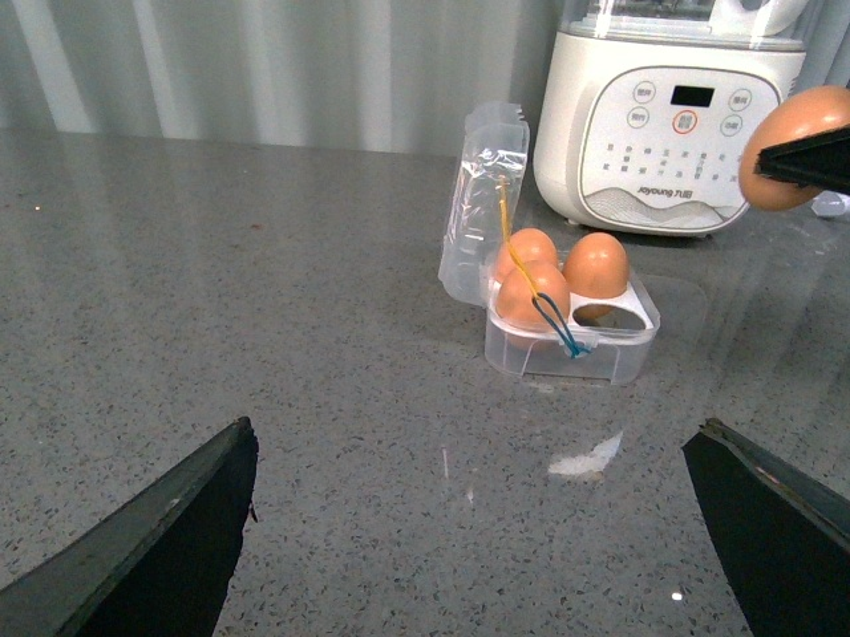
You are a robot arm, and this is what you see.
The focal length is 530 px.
The left/right gap between the gripper fingers and the white Joyoung appliance seen at <670, 147> measures 19.4 centimetres right.
Ignoring sideways offset, the white Joyoung appliance seen at <670, 147> is ahead of the fingertips along the tool axis by 37.1 centimetres.
